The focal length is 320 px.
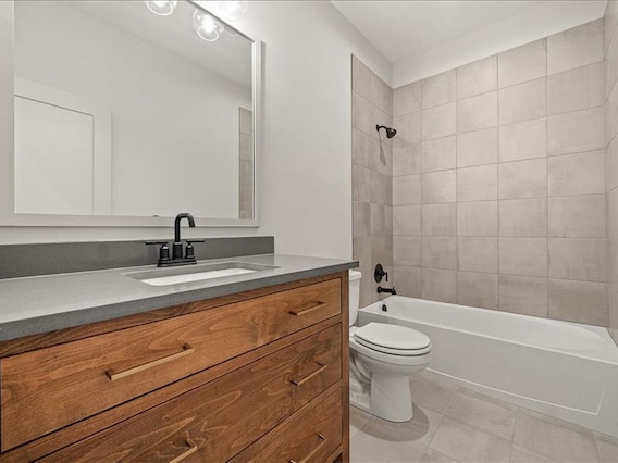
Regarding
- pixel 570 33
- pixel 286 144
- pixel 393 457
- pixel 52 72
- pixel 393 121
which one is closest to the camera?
pixel 52 72

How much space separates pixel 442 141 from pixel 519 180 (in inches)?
27.5

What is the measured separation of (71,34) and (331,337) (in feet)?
4.63

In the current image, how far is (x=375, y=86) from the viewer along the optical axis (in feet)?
9.33

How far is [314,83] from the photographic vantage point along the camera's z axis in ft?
6.90

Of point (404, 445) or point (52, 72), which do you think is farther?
point (404, 445)

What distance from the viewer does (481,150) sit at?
2.68m

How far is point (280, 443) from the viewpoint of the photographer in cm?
100

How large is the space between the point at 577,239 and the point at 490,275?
61 cm

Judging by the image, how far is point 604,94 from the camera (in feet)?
7.30

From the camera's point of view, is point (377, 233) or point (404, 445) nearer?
point (404, 445)

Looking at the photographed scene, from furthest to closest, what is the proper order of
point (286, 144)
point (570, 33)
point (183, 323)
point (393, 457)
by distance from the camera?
point (570, 33), point (286, 144), point (393, 457), point (183, 323)

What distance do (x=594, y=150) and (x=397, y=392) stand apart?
2.10 m

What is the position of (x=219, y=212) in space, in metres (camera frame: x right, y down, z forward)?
(-0.44, -0.09, 1.53)

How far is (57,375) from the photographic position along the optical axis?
54 centimetres

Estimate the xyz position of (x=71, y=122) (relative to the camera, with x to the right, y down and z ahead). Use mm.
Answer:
(-801, -368, 1048)

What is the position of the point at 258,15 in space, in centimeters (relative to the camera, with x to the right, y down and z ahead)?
(-27, -116, 171)

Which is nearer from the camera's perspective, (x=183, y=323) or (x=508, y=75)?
(x=183, y=323)

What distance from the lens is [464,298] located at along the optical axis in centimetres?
276

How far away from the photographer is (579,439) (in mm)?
1690

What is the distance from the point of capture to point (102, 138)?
3.71ft

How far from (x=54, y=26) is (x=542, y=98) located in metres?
2.94

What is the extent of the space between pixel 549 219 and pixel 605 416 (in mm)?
1275
